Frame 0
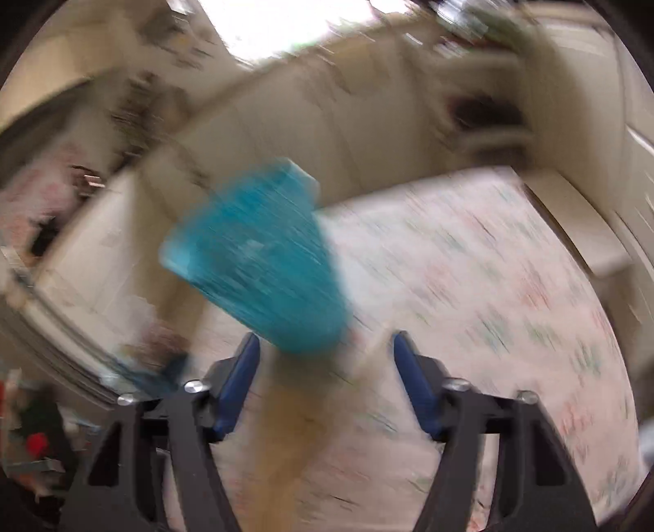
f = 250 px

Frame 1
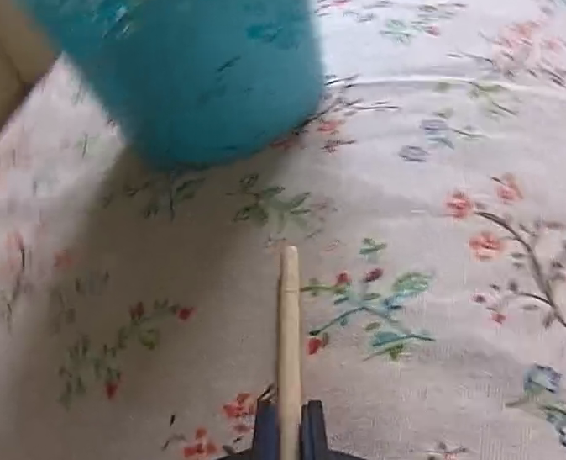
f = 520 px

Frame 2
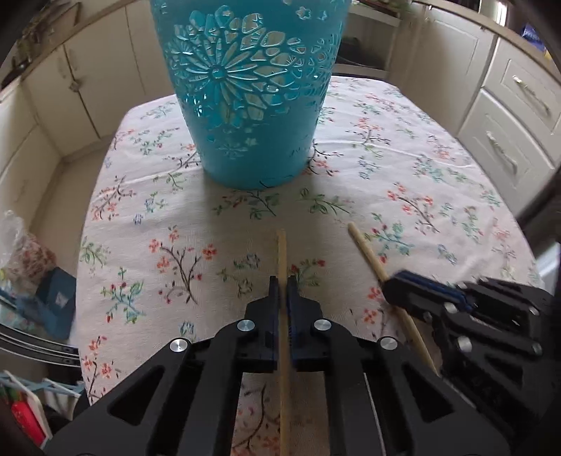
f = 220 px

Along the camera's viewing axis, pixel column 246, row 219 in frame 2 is 6.2 in out.
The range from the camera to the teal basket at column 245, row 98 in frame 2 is 3.9 in.
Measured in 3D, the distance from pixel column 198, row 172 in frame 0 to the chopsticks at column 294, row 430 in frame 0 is 51.8 in.
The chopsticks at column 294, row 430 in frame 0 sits 7.9 in from the camera.
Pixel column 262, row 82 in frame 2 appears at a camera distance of 3.6 in.
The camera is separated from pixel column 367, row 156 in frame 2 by 8.0 in.
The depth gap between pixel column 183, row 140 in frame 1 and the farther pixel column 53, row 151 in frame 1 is 2.8 in.
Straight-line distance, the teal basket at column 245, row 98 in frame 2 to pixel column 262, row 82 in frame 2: 0.5 in.
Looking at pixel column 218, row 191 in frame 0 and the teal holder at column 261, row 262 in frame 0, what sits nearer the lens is the teal holder at column 261, row 262 in frame 0.
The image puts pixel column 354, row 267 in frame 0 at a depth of 12.4 in.
